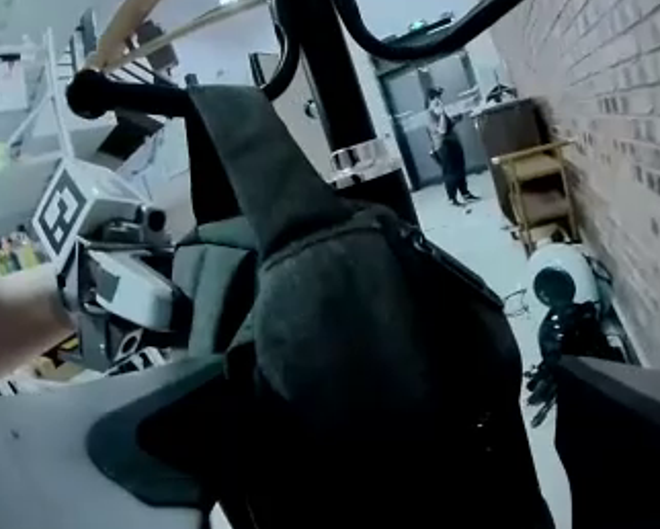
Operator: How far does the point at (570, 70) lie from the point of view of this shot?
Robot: 74 centimetres
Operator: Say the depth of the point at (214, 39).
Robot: 439 centimetres
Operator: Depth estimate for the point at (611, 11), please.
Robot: 33 centimetres
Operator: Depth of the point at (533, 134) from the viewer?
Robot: 164 centimetres
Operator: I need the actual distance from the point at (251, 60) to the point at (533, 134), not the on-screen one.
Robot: 188 centimetres
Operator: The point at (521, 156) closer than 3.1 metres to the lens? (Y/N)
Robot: Y
